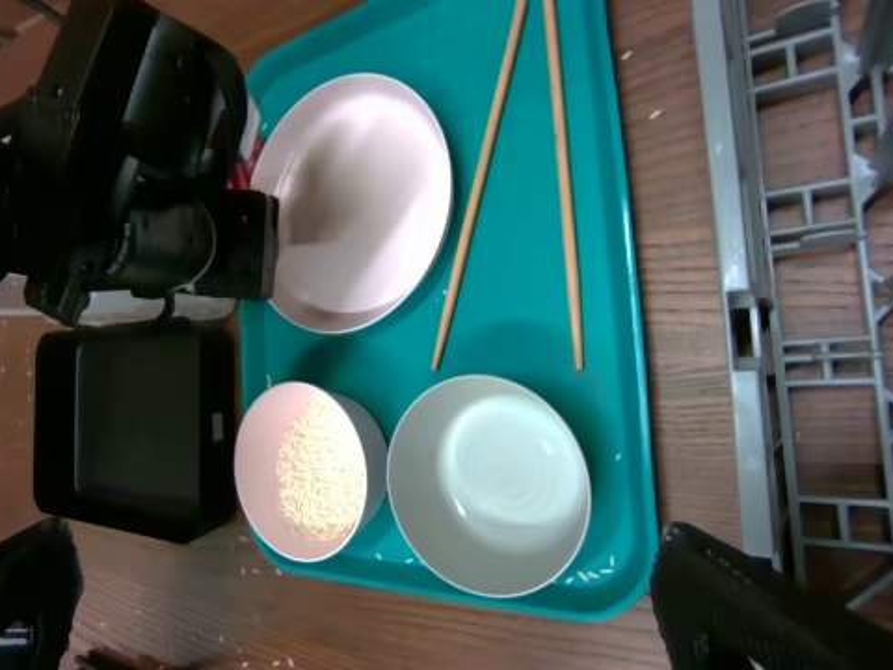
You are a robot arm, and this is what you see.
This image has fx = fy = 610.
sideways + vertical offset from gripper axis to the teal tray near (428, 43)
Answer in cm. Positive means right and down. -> [4.3, -8.0]
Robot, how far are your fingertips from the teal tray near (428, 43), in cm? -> 40.0
